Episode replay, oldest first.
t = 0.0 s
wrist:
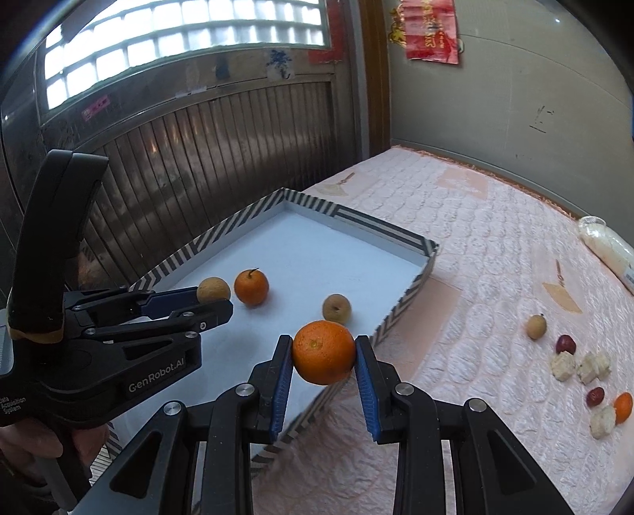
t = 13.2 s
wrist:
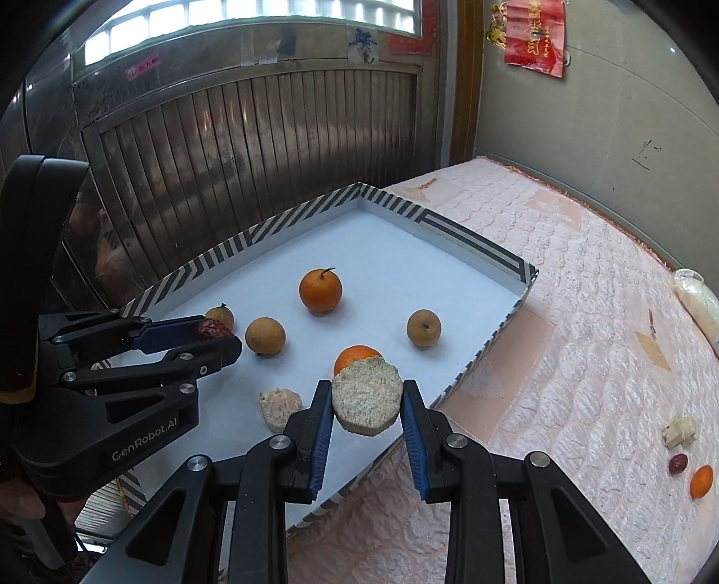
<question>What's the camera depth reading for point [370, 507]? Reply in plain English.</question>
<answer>Point [370, 507] appears at a camera distance of 12.6 cm.</answer>
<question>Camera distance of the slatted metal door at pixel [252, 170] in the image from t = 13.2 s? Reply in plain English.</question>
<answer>Seen from the camera, the slatted metal door at pixel [252, 170] in the image from t = 13.2 s lies at a depth of 35.4 cm.</answer>
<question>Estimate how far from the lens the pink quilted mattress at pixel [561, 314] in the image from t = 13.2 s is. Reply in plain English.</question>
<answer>Looking through the camera, the pink quilted mattress at pixel [561, 314] in the image from t = 13.2 s is about 21.1 cm away.</answer>
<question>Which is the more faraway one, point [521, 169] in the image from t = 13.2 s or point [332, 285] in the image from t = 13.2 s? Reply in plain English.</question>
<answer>Of point [521, 169] in the image from t = 13.2 s and point [332, 285] in the image from t = 13.2 s, the more remote from the camera is point [521, 169] in the image from t = 13.2 s.</answer>
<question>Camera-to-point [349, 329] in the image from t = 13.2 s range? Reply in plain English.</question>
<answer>Relative to the camera, point [349, 329] in the image from t = 13.2 s sits at a depth of 20.4 cm.</answer>
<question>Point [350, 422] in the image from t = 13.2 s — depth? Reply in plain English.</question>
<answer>Seen from the camera, point [350, 422] in the image from t = 13.2 s lies at a depth of 10.4 cm.</answer>
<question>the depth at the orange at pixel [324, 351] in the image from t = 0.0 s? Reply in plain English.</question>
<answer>The orange at pixel [324, 351] in the image from t = 0.0 s is at a depth of 10.6 cm.</answer>
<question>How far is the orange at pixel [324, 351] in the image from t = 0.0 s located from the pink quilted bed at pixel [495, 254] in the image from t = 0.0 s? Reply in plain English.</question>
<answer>The real-world distance between the orange at pixel [324, 351] in the image from t = 0.0 s and the pink quilted bed at pixel [495, 254] in the image from t = 0.0 s is approximately 27.2 cm.</answer>
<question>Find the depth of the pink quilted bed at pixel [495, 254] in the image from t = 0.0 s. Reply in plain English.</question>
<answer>The pink quilted bed at pixel [495, 254] in the image from t = 0.0 s has a depth from the camera of 24.9 cm.</answer>
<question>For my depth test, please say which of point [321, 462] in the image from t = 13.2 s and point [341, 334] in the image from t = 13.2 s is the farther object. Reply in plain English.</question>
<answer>Of the pair point [321, 462] in the image from t = 13.2 s and point [341, 334] in the image from t = 13.2 s, the one farther out is point [341, 334] in the image from t = 13.2 s.</answer>
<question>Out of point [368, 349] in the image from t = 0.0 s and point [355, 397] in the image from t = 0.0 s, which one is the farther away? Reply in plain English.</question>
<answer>As for point [368, 349] in the image from t = 0.0 s and point [355, 397] in the image from t = 0.0 s, the farther away is point [355, 397] in the image from t = 0.0 s.</answer>
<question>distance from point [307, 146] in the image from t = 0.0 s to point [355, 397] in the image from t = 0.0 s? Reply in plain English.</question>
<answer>The distance from point [307, 146] in the image from t = 0.0 s to point [355, 397] in the image from t = 0.0 s is 55.8 cm.</answer>
